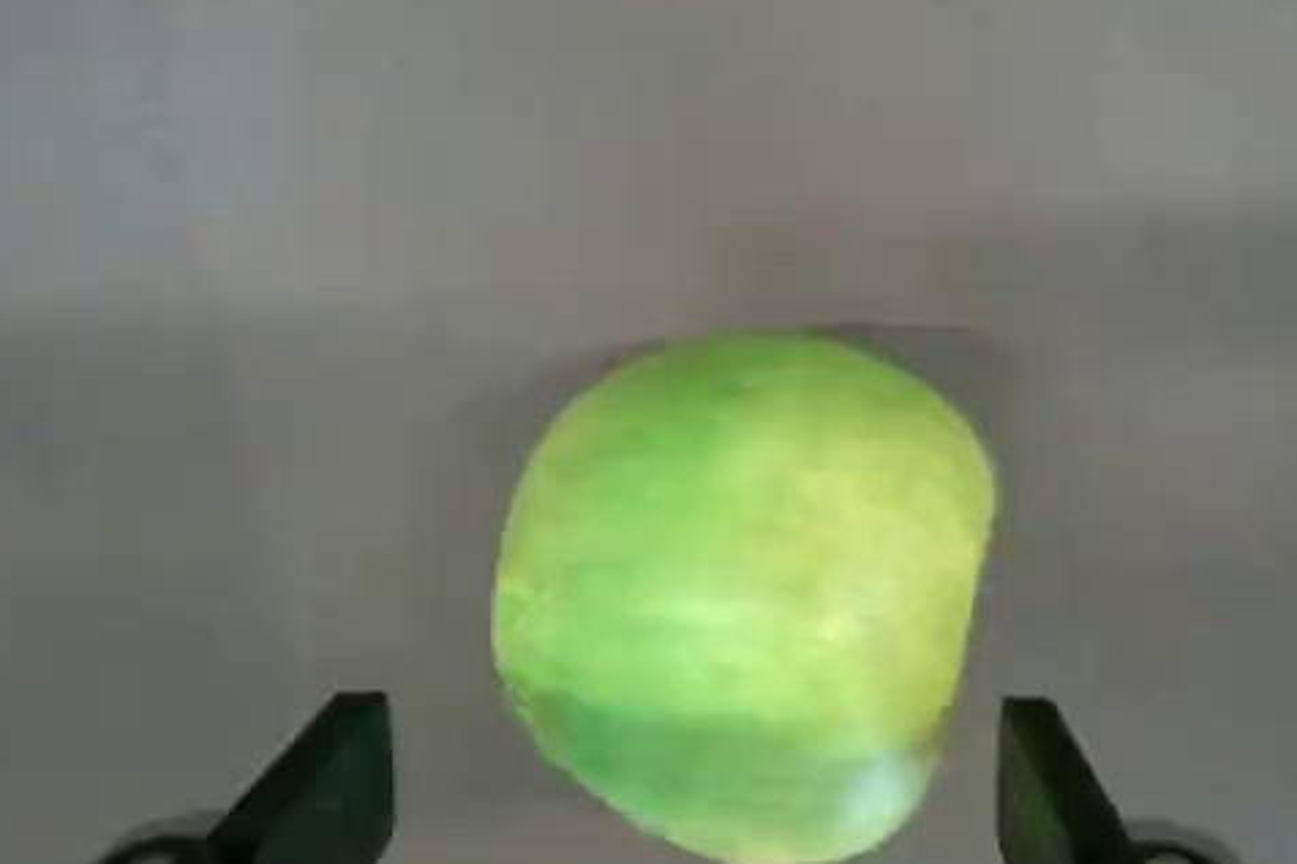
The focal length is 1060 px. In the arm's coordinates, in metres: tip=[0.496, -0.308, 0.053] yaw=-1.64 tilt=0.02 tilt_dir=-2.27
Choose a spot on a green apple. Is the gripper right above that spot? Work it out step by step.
Green apple: pixel (745, 598)
Spot straight below the gripper: (700, 714)
Error right in the image ≈ 0.007 m
Error up in the image ≈ 0.025 m
Image right, in the arm's axes = (cos(yaw), sin(yaw)) = (cos(-1.64), sin(-1.64)) = (-0.069, -0.998)
Image up, in the arm's axes = (-sin(yaw), cos(yaw)) = (0.998, -0.069)
Move = error right · image right + error up · image up = 0.007 · (-0.069, -0.998) + 0.025 · (0.998, -0.069) = (0.024, -0.009) m
New position = tip + move = (0.496, -0.308) + (0.024, -0.009) = (0.520, -0.317) m
Distance to move = √(0.024² + (-0.009)²) = 0.026 m
Lined up (within 0.02 m)? 0.026 ≥ 0.02, so no
